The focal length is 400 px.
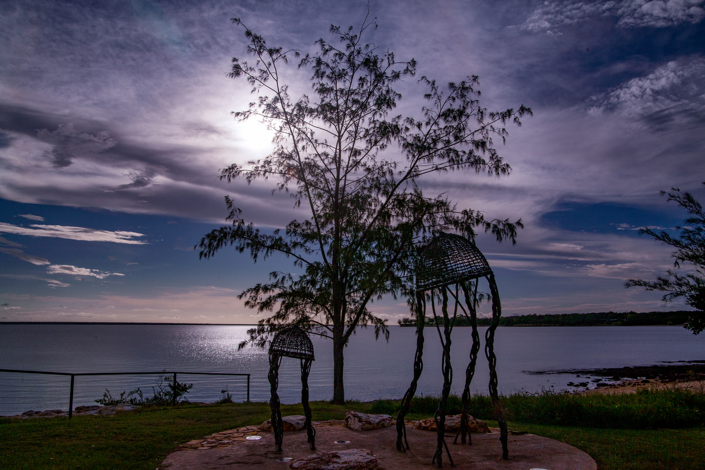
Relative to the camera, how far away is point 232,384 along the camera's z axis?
131 ft

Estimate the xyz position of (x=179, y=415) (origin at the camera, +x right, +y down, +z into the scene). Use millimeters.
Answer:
(-4364, 4562, 10133)

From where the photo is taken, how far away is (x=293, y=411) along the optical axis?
11070mm

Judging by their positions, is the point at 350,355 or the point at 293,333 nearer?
the point at 293,333

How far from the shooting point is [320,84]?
14.8 m

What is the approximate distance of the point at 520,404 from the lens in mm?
10891

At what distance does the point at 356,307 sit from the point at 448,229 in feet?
13.8

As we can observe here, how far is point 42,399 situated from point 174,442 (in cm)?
2855

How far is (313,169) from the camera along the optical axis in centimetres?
1502

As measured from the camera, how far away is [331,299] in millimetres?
13844

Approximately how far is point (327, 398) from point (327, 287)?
16.6 metres

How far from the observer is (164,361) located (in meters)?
58.0

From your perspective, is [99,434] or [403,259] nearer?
[99,434]

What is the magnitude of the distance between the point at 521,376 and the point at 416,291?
4064cm

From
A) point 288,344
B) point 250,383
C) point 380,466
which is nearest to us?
point 380,466

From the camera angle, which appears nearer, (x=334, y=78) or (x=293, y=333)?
(x=293, y=333)

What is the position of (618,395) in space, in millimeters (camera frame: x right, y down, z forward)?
(8936, 5400, 13453)

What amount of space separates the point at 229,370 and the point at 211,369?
416 cm

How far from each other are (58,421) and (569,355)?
79.4m

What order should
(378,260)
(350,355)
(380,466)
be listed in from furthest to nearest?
(350,355) → (378,260) → (380,466)

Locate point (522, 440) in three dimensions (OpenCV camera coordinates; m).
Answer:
(3.15, 3.80, 7.41)

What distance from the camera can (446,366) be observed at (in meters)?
6.41

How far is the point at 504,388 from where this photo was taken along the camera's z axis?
32.2 meters
